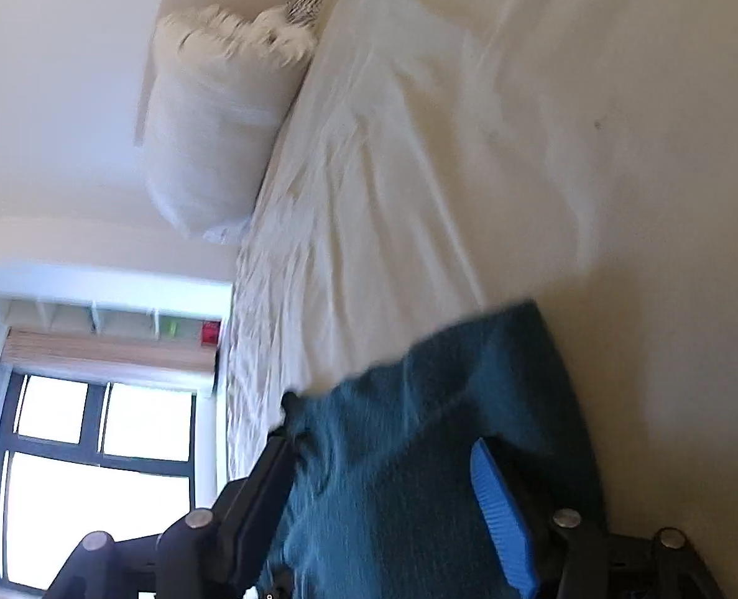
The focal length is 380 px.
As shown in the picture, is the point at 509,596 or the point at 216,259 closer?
the point at 509,596

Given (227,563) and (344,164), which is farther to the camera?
(344,164)

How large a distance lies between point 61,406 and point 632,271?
9.769 ft

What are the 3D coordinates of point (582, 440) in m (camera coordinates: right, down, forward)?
(0.055, 0.035, 0.083)

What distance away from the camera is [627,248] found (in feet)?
0.27

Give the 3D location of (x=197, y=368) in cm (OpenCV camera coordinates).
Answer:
(-114.5, 43.2, 234.7)

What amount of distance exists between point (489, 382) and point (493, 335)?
0.62 inches

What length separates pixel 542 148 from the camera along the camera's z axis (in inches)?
4.64

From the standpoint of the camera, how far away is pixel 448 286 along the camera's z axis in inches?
6.41

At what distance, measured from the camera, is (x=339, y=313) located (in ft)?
0.94

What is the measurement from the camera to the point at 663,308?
7.1 centimetres

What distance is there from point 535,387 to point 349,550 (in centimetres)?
13.1

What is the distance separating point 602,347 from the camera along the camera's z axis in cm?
8.6

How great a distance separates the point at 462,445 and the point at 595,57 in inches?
5.63

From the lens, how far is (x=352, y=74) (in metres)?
0.40

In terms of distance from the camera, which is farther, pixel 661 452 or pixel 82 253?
pixel 82 253

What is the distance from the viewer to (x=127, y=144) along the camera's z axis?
1.59 meters

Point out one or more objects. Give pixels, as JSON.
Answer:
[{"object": "window", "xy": [94, 474]}]
